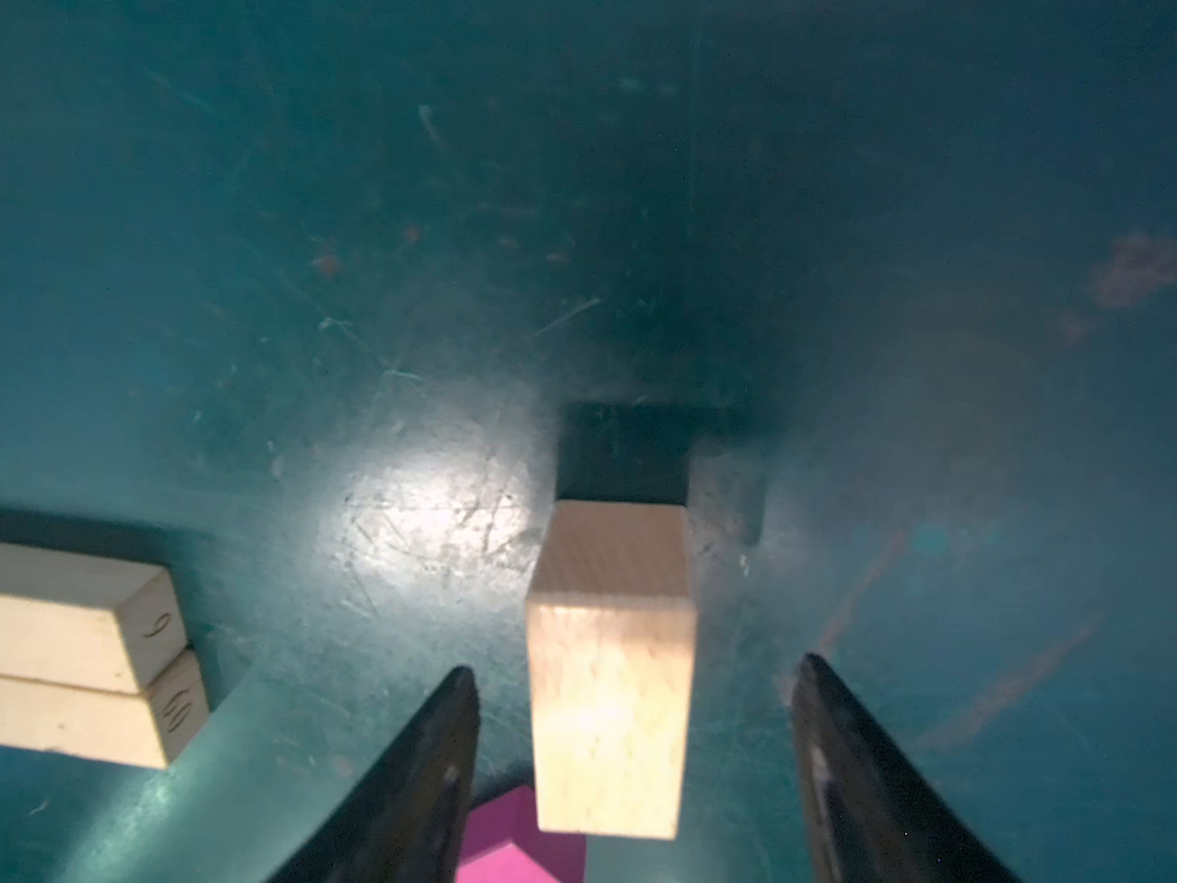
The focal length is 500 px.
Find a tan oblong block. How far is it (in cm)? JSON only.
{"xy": [612, 612], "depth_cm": 8.5}
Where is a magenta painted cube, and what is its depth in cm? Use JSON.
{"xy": [508, 852], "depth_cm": 13.4}
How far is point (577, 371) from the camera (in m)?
0.098
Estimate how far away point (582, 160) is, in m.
0.084
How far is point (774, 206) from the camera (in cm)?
8.5
